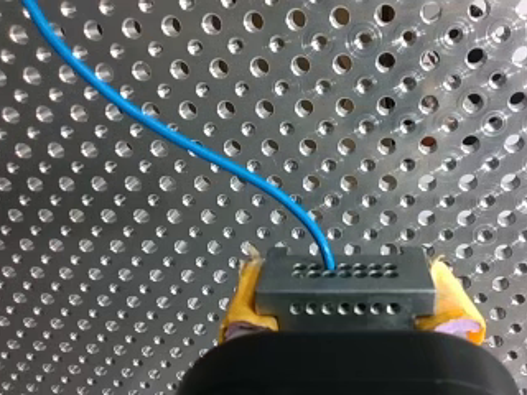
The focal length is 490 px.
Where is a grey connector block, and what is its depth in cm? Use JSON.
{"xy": [371, 295], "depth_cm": 11.1}
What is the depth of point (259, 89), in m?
0.243
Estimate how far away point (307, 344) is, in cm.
7.9
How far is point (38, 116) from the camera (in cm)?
26.6
